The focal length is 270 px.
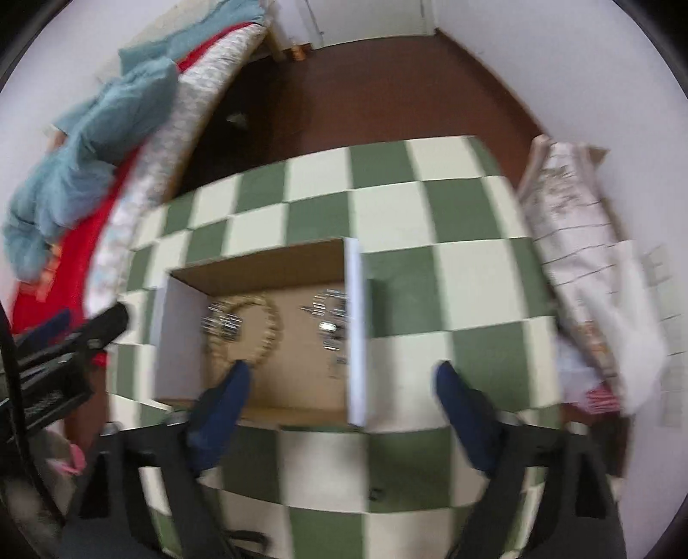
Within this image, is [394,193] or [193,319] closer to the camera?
[193,319]

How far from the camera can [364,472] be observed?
0.184 meters

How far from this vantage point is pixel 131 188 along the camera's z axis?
0.406 metres

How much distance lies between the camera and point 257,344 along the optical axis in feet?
0.787

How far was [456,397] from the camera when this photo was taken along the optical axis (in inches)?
3.38

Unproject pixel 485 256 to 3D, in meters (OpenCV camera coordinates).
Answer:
(0.132, -0.033, 0.218)

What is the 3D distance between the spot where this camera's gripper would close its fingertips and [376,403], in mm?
95

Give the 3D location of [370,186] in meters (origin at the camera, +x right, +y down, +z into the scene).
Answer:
(0.031, -0.114, 0.269)

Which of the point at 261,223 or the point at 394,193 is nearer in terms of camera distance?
the point at 394,193

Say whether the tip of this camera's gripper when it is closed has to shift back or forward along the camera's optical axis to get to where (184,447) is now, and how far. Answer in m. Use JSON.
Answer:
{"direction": "back", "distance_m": 0.070}

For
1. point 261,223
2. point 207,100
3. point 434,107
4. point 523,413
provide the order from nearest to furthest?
point 523,413 < point 261,223 < point 207,100 < point 434,107

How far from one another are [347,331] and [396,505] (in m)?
0.164

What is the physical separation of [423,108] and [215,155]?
100.4cm

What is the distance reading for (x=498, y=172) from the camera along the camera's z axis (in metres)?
0.242

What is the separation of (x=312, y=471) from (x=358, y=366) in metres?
0.130

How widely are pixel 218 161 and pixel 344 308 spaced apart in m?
1.206

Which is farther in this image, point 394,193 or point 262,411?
point 394,193

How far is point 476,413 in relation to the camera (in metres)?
0.073

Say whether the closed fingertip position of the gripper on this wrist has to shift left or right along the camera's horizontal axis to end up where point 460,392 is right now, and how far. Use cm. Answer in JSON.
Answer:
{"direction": "right", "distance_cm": 4.2}

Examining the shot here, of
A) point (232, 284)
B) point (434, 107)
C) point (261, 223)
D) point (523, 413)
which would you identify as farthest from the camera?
point (434, 107)

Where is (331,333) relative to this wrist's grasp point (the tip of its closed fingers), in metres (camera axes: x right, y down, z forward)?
(-0.010, -0.001, 0.098)

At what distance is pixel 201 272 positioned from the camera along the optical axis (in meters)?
0.211

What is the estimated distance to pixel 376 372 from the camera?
0.210m

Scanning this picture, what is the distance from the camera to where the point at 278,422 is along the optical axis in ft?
0.478

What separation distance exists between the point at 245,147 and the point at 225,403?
1263 millimetres

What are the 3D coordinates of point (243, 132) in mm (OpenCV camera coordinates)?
(-498, -805, 1096)

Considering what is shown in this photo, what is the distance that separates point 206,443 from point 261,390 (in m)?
0.168
